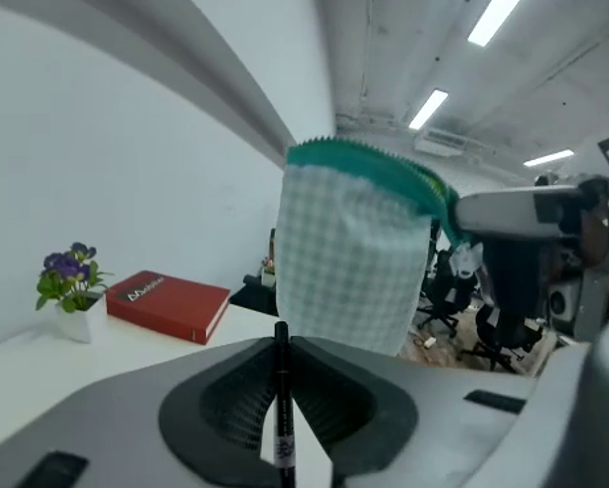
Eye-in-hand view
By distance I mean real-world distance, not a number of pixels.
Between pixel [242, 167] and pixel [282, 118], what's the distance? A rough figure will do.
14 inches
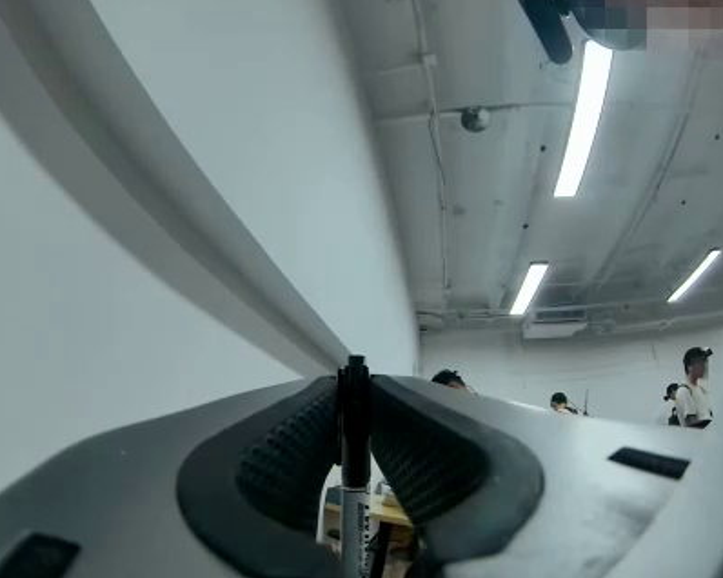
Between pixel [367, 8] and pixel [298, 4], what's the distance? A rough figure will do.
32 inches
